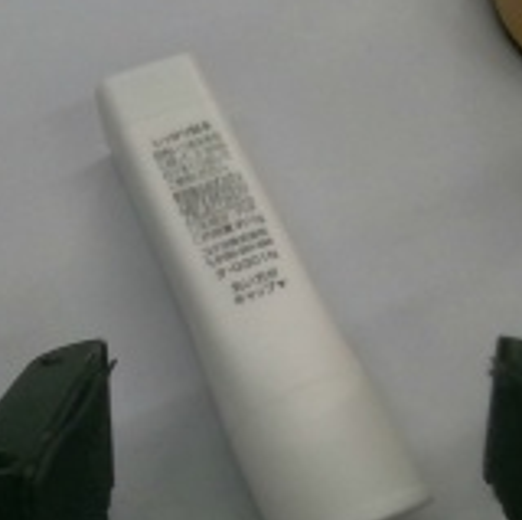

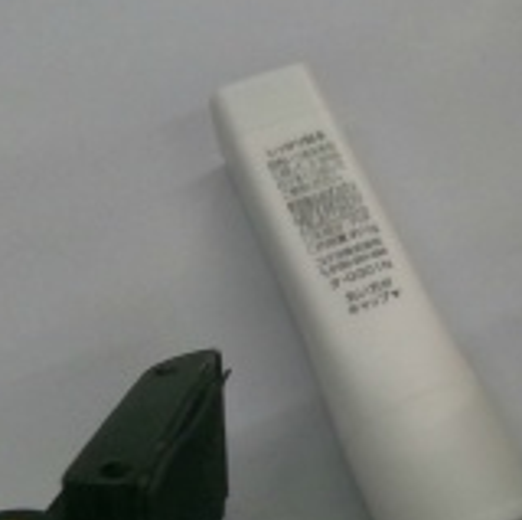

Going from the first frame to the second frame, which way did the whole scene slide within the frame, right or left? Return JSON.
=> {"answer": "right"}
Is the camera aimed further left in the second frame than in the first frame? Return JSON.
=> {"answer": "yes"}
